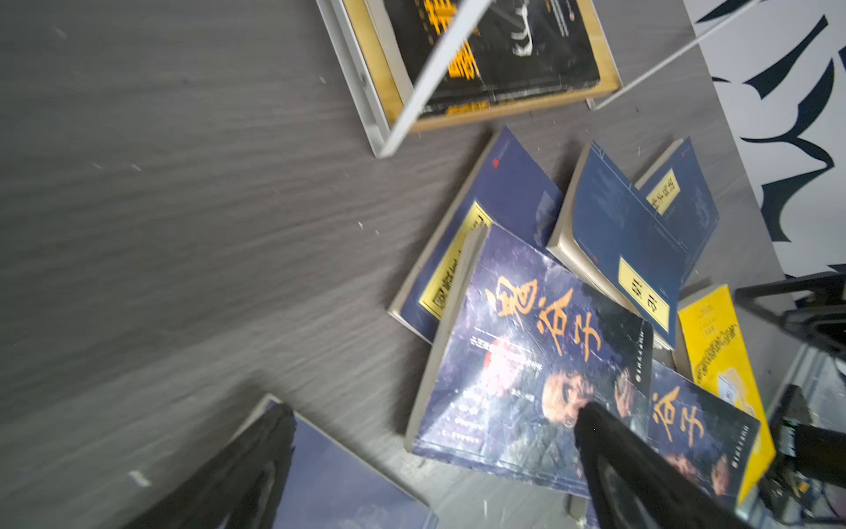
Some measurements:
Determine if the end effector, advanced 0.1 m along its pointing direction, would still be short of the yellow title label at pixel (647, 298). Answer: yes
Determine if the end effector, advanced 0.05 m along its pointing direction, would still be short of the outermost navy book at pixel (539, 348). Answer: yes
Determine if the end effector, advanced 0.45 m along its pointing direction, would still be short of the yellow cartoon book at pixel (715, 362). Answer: no
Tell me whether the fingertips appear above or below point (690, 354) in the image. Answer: below
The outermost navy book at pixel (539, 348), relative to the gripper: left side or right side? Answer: right
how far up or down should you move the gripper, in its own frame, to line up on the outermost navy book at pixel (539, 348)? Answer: 0.078 m down
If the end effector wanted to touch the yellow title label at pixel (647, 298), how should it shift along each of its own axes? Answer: 0.228 m right; 0.092 m down; 0.194 m forward
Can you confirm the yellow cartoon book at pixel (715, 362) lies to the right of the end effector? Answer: yes
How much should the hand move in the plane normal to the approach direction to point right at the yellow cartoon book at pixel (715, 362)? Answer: 0.345 m right; 0.185 m down
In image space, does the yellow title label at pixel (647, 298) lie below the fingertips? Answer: no
